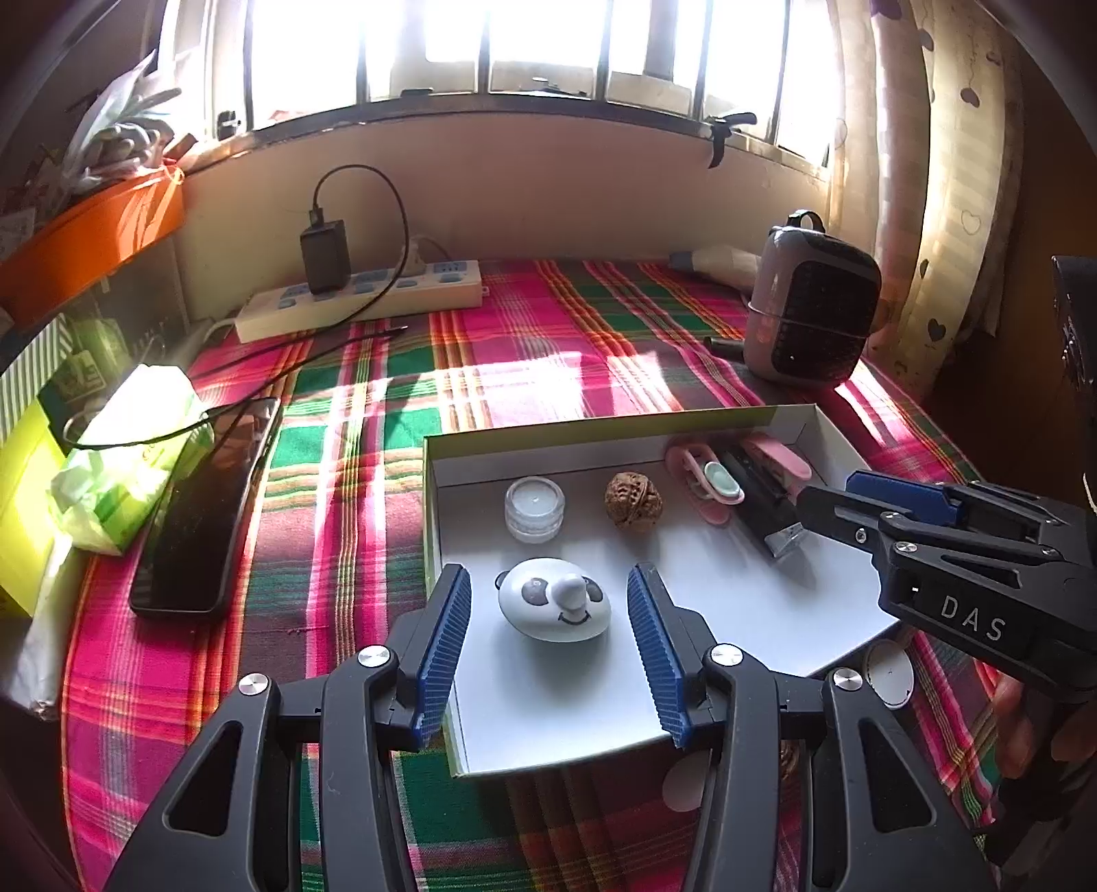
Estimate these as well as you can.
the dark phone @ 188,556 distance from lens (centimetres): 17
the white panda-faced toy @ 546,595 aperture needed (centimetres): 4
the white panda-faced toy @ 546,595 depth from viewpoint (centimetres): 15
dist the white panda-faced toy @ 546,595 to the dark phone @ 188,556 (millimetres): 198
